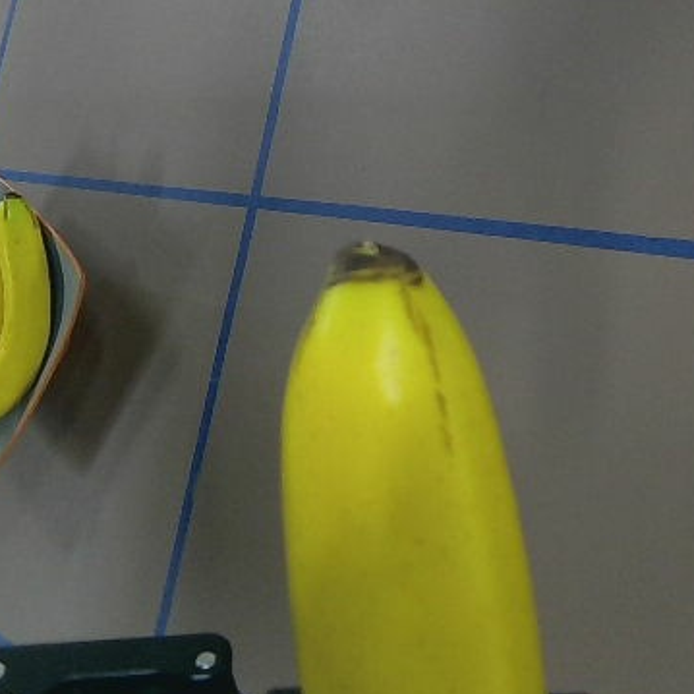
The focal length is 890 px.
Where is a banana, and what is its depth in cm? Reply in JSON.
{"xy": [410, 584], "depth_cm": 13.0}
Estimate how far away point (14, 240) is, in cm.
71.3
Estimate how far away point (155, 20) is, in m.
0.79
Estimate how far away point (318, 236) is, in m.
0.63
